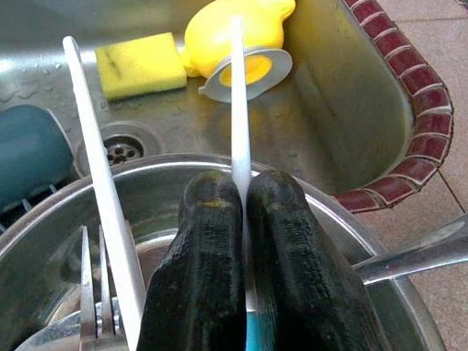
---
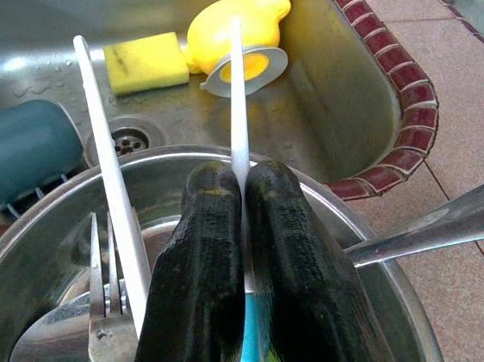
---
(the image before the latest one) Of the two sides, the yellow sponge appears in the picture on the left.
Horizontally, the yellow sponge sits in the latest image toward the left.
